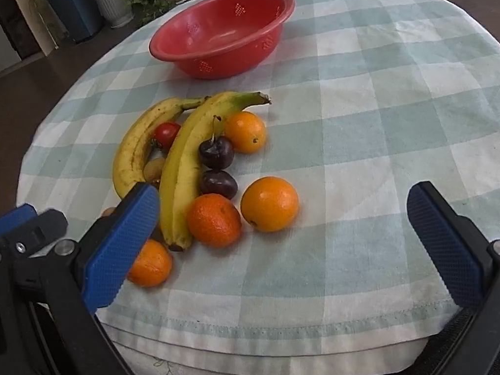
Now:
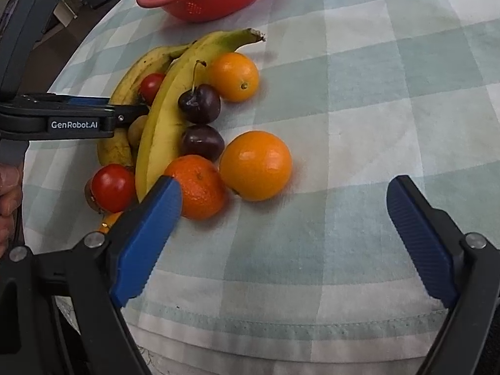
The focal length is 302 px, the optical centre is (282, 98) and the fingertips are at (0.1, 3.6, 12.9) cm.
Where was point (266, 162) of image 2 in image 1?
[280, 201]
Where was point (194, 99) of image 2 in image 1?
[214, 148]
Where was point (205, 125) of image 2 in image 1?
[221, 170]
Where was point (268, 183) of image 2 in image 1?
[281, 217]
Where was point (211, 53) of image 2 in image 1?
[224, 109]
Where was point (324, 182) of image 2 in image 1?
[323, 218]
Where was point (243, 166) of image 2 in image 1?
[263, 203]
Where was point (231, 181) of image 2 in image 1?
[251, 215]
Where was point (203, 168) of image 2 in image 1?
[224, 204]
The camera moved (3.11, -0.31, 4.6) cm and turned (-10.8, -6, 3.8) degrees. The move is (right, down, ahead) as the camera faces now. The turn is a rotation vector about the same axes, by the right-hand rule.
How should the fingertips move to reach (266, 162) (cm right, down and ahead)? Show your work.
Match in image 1: (280, 201)
Lens distortion: small
With the camera's turn undone = (280, 201) rotated by (10.8, 6, -3.8) degrees = (316, 140)
Parallax in x = 316 - 266 = 50 px
Pixels from centre = 316 - 282 = 34 px
Depth = (focal length · move right - pixels from centre · move ahead) / parallax = (302 · 3.11 - 34 · 4.6) / 50 = (939.22 - 156.4) / 50 = 782.82 / 50 = 15.7 cm
Right of the camera = (x - centre x) · depth / focal length = (266 - 282) · 15.7 / 302 = -0.8 cm
Down from the camera = (y - centre y) · depth / focal length = (162 - 98) · 15.7 / 302 = 3.3 cm
From the fingertips = (right, down, depth) - fingertips = (-0.8, 3.3, 15.7) - (0.1, 3.6, 12.9) = (-0.9, -0.3, 2.8) cm
Would the fingertips close on that exact spot? no
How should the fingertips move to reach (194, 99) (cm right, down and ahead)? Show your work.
Match in image 1: (214, 148)
Lens distortion: small
With the camera's turn undone = (214, 148) rotated by (10.8, 6, -3.8) degrees = (249, 93)
Parallax in x = 249 - 194 = 55 px
Pixels from centre = 249 - 282 = -33 px
Depth = (focal length · move right - pixels from centre · move ahead) / parallax = (302 · 3.11 - (-33) · 4.6) / 55 = (939.22 - (-151.8)) / 55 = 1091.02 / 55 = 19.8 cm
Right of the camera ≈ -6.0 cm
Down from the camera ≈ 0.1 cm
From the fingertips = (right, down, depth) - fingertips = (-6.0, 0.1, 19.8) - (0.1, 3.6, 12.9) = (-6.1, -3.5, 6.9) cm
Would the fingertips close on that exact spot? no
